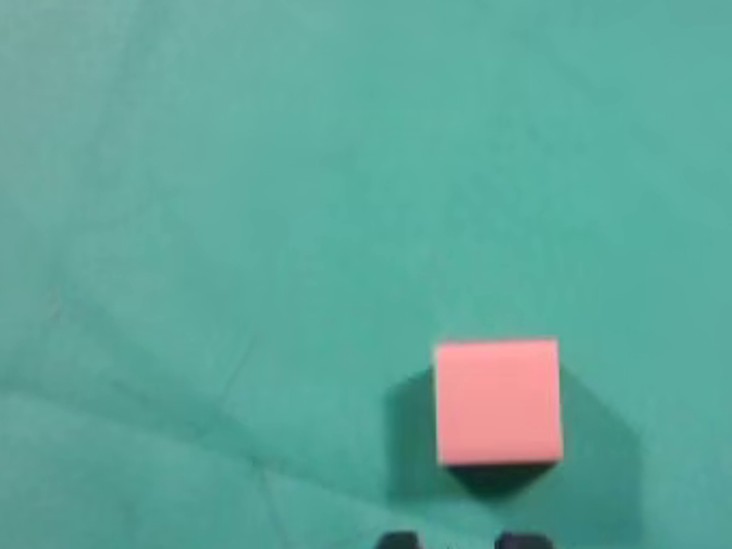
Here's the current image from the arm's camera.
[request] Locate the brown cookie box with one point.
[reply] I don't see the brown cookie box anywhere in the frame.
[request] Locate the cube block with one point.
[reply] (499, 400)
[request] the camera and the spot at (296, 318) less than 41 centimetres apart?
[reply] Yes
